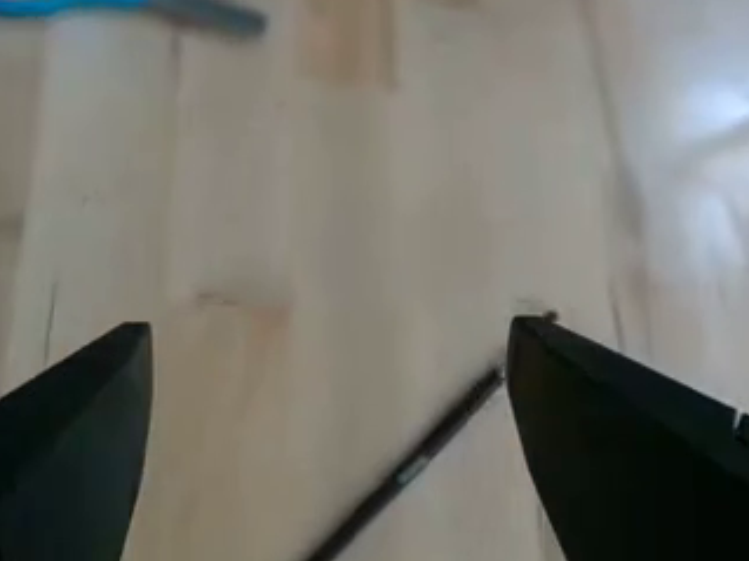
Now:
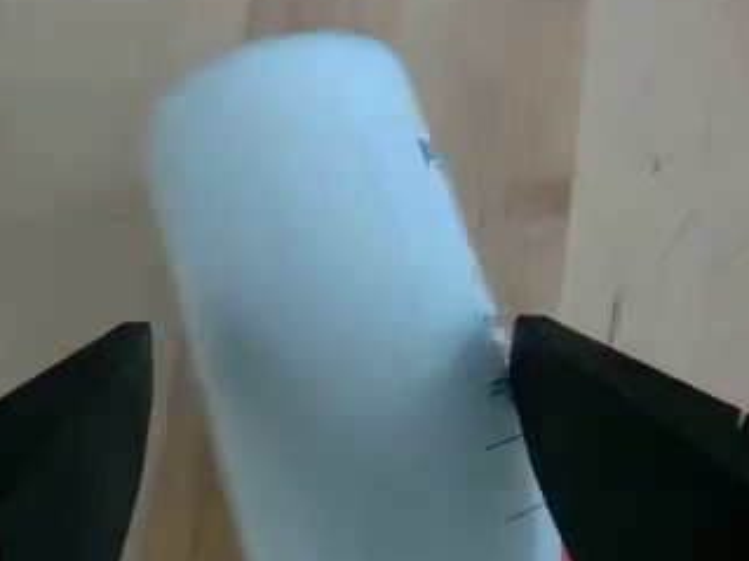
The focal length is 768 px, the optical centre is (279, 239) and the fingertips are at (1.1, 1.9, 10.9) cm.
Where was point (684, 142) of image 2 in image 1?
[105, 182]
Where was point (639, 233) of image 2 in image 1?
[71, 246]
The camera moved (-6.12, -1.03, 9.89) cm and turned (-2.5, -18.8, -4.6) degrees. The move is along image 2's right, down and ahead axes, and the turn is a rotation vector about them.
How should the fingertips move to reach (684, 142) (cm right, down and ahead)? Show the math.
Match in image 1: (105, 182)
Lens distortion: small
Without the rotation = (105, 182) rotated by (2.5, 18.8, 4.6) degrees = (366, 146)
Shift in x = 366 - 684 = -318 px
Pixels from centre = 366 - 279 = 87 px
Depth = (focal length * move right - pixels from centre * move ahead) / shift = (768 * (-6.12) - 87 * 9.89) / (-318) = (-4700.16 - 860.43) / (-318) = -5560.59 / (-318) = 17.5 cm
Right of the camera = (x - centre x) * depth / focal length = (684 - 279) * 17.5 / 768 = 9.2 cm
Down from the camera = (y - centre y) * depth / focal length = (142 - 239) * 17.5 / 768 = -2.2 cm
From the fingertips = (right, down, depth) - fingertips = (9.2, -2.2, 17.5) - (1.1, 1.9, 10.9) = (8.1, -4.1, 6.6) cm
Between the fingers? no
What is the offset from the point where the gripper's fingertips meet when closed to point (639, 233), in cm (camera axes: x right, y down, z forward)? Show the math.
Match in image 1: (71, 246)
Lens distortion: small
Without the rotation = (71, 246) rotated by (2.5, 18.8, 4.6) degrees = (329, 206)
Shift in x = 329 - 639 = -310 px
Pixels from centre = 329 - 279 = 50 px
Depth = (focal length * move right - pixels from centre * move ahead) / shift = (768 * (-6.12) - 50 * 9.89) / (-310) = (-4700.16 - 494.5) / (-310) = -5194.66 / (-310) = 16.8 cm
Right of the camera = (x - centre x) * depth / focal length = (639 - 279) * 16.8 / 768 = 7.9 cm
Down from the camera = (y - centre y) * depth / focal length = (233 - 239) * 16.8 / 768 = -0.1 cm
From the fingertips = (right, down, depth) - fingertips = (7.9, -0.1, 16.8) - (1.1, 1.9, 10.9) = (6.8, -2.0, 5.9) cm
Between the fingers? no
